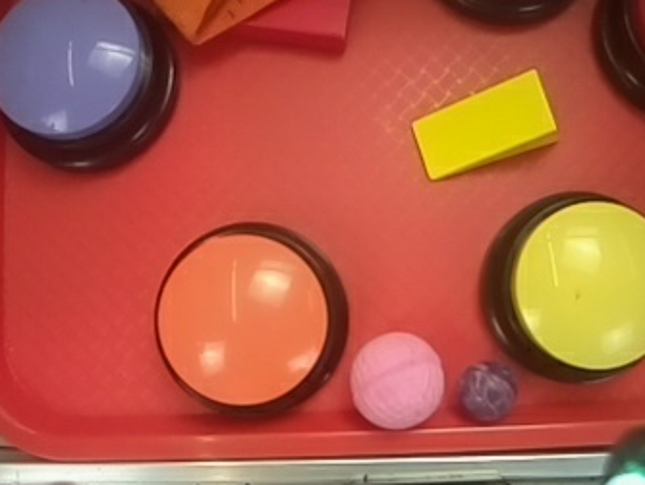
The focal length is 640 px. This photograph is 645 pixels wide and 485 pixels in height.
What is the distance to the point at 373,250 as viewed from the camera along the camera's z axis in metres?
0.30

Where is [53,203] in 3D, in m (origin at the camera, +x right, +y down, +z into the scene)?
(-0.127, -0.018, 0.308)

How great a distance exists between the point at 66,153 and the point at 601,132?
9.85 inches

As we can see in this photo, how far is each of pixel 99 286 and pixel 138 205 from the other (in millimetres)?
42

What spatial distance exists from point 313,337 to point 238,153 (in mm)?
97

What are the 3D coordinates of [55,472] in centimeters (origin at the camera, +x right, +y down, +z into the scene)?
(-12.4, 10.5, 28.9)

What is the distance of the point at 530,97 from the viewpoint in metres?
0.29

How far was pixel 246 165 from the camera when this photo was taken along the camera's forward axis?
306 millimetres

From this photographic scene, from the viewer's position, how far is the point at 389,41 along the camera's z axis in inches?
12.27

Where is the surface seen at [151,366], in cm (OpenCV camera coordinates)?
(-7.9, 5.6, 29.4)

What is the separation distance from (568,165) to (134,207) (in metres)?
0.21

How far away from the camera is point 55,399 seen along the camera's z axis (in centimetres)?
29.5

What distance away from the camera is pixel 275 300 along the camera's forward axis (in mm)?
265

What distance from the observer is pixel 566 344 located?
0.839 feet

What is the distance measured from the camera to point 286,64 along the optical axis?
1.023 ft

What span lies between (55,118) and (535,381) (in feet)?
0.80

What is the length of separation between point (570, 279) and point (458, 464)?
9.4 centimetres

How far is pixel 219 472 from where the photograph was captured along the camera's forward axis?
0.924ft
